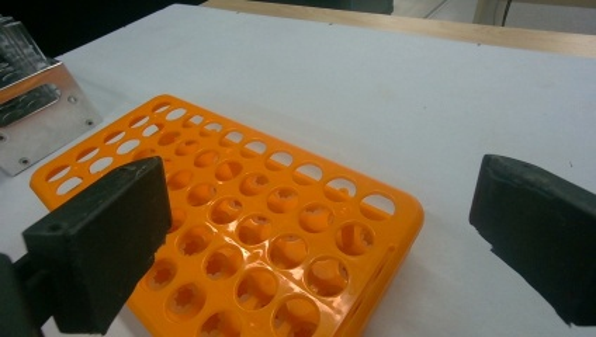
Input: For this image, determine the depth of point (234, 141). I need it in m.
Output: 0.22 m
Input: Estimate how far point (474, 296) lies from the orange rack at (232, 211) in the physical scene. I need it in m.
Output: 0.14 m
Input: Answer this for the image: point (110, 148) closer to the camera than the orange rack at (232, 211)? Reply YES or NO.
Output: NO
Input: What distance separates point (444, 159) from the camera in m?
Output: 0.23 m
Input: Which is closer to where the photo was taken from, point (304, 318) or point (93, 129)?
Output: Point (304, 318)
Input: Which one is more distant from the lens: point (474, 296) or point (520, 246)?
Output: Point (474, 296)
